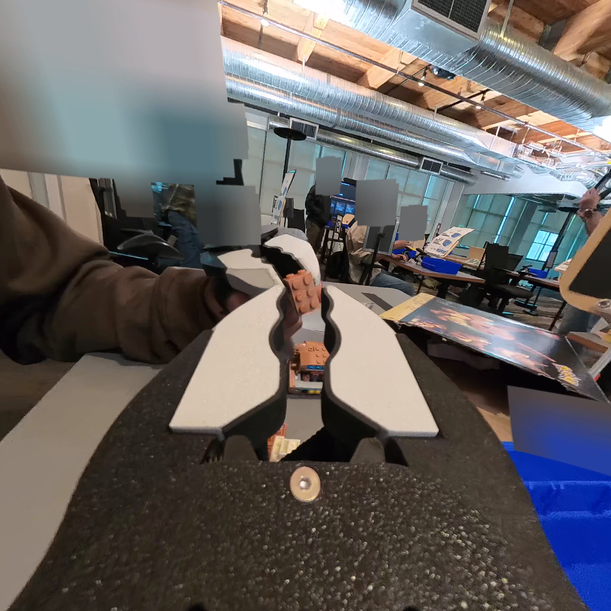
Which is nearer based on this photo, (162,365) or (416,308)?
(162,365)

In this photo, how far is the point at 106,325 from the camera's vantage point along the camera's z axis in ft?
0.991

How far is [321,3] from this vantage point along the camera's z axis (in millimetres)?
2063

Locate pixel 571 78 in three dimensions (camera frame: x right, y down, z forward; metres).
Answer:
(2.680, -2.283, 2.581)

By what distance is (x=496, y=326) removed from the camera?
457mm

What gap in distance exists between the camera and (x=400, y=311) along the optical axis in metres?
0.439

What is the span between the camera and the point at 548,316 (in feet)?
14.660

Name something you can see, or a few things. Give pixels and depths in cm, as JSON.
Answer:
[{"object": "small brick model", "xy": [309, 367], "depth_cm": 28.7}, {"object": "orange studded brick", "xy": [302, 294], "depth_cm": 15.9}, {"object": "flat picture box", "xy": [479, 330], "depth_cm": 40.9}]

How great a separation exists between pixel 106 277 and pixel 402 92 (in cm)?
611.4

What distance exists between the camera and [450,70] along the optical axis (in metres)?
2.552

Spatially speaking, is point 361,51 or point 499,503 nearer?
point 499,503

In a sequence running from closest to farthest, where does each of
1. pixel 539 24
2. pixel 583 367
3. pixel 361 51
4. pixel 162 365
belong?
pixel 162 365
pixel 583 367
pixel 539 24
pixel 361 51

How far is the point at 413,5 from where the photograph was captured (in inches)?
74.59

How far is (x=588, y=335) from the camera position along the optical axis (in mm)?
1314

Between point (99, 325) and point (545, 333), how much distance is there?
27.62 inches

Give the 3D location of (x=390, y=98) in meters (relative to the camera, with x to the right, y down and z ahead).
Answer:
(1.428, -3.468, 4.301)

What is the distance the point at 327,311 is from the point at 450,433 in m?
0.060

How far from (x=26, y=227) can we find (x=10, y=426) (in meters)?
1.228
